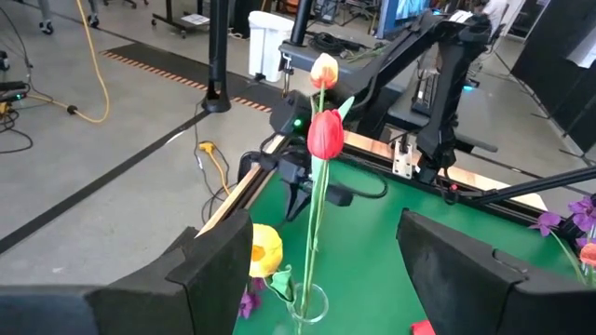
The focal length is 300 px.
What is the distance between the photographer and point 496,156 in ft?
9.30

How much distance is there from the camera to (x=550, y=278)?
6.0 cm

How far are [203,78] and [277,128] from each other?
2751mm

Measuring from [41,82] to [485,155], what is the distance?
151.08 inches

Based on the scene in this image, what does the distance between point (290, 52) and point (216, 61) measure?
4.964 ft

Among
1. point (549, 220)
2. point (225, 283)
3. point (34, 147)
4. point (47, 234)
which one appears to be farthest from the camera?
point (34, 147)

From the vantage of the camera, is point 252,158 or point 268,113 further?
point 268,113

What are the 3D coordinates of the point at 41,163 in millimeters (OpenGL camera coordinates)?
(-1475, 40, -1697)

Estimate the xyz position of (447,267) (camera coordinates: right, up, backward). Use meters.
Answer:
(0.038, -0.025, -0.077)

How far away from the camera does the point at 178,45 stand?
11.406ft

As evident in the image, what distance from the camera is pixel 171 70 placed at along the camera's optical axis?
9.692 feet

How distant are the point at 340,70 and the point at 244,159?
0.50m

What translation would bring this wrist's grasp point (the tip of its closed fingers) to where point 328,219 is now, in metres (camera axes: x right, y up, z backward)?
(0.047, -0.082, -0.519)

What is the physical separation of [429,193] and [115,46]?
11.604 ft

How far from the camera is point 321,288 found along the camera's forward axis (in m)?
0.50

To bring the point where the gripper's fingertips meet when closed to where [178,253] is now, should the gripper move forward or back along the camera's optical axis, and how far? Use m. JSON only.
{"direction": "back", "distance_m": 0.040}

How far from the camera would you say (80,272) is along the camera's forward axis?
1.27 m

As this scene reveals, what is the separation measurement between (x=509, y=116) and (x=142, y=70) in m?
4.23

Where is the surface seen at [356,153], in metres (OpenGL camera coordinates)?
(0.154, 0.048, -0.835)

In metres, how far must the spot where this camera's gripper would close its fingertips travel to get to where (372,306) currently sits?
0.45

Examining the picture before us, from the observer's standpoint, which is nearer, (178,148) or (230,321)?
(230,321)

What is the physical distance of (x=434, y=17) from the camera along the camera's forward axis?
49.4 cm

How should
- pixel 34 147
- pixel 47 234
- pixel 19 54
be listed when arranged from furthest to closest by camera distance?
pixel 19 54
pixel 34 147
pixel 47 234

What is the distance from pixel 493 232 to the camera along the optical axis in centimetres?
69.6

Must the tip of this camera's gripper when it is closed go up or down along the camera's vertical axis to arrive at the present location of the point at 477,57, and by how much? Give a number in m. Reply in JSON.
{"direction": "up", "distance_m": 0.224}

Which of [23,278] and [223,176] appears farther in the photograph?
[223,176]

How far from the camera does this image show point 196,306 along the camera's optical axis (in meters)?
0.06
